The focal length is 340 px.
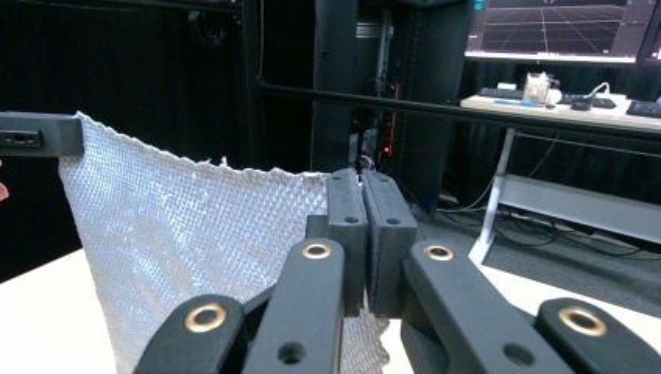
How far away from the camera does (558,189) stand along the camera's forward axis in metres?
1.425

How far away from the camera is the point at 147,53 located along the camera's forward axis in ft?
4.051

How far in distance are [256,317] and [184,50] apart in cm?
150.6

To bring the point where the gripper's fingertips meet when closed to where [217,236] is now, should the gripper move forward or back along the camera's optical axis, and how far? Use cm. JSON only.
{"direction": "forward", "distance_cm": 5.1}

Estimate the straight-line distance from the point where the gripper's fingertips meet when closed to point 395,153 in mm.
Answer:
2051

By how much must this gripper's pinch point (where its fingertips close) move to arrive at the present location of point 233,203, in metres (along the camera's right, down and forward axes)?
(-0.051, 0.001, 0.036)

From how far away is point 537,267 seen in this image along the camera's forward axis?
152.6 centimetres

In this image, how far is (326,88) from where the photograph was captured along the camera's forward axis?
4.736 ft

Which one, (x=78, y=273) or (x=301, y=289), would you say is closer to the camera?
(x=301, y=289)

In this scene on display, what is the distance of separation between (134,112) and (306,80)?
664 mm

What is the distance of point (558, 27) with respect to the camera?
126.5 centimetres

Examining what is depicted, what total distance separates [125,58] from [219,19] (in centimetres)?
38.9

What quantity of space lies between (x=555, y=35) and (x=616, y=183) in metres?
0.831

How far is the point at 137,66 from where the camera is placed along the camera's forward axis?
48.06 inches

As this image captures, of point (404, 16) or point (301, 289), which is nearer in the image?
point (301, 289)

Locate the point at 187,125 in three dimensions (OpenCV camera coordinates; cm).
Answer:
(-60.4, -26.0, 143.6)

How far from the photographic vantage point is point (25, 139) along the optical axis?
0.611 ft

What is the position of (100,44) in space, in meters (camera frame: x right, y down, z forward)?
(-0.759, -0.471, 1.112)

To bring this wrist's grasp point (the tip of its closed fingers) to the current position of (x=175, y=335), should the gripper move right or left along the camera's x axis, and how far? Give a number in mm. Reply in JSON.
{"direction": "left", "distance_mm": 32}

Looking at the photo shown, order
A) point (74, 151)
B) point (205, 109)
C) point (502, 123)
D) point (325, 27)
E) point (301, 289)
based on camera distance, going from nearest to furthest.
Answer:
1. point (301, 289)
2. point (74, 151)
3. point (502, 123)
4. point (325, 27)
5. point (205, 109)

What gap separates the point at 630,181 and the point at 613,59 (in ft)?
2.238

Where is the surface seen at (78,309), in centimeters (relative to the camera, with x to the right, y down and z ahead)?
(-30.5, 14.9, 40.8)

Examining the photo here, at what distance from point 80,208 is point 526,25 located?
1.576 metres

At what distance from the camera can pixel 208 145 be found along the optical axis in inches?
60.69

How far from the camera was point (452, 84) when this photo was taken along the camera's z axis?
144.4 centimetres

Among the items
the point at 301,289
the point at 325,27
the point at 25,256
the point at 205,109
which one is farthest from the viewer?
the point at 205,109

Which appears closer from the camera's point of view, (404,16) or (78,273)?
(78,273)
